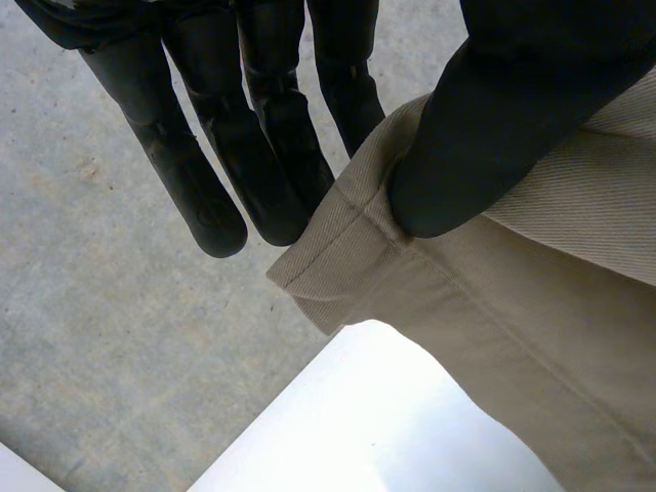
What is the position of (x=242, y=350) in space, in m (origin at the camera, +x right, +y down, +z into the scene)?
(-0.127, 0.147, 0.588)

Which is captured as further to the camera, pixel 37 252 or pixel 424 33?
pixel 424 33

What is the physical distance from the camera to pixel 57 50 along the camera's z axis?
52.1 cm

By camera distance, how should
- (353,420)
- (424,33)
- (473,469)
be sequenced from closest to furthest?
(473,469) → (353,420) → (424,33)

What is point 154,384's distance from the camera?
56.1 centimetres

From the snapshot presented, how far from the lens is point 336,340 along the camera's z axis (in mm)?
597

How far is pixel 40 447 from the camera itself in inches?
20.86

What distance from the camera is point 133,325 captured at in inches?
21.74

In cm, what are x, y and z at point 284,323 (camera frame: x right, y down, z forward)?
(-6.7, 11.1, 60.2)

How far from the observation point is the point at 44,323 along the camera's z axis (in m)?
0.526

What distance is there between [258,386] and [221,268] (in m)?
0.185

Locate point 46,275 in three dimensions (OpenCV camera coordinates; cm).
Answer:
(-37.2, 3.4, 52.5)

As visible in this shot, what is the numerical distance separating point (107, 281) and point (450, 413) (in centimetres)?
46.7

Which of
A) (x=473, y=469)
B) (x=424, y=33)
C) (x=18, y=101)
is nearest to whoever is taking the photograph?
(x=473, y=469)

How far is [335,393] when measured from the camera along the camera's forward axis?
0.468m

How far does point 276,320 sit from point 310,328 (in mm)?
53

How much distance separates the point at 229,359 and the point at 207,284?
114mm

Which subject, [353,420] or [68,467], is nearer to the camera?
[353,420]

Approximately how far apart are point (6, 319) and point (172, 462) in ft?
0.965

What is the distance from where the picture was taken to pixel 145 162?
55.0 centimetres

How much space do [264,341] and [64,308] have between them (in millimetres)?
272

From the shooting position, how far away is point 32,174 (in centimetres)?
51.8

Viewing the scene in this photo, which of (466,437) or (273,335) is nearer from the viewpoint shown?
(466,437)
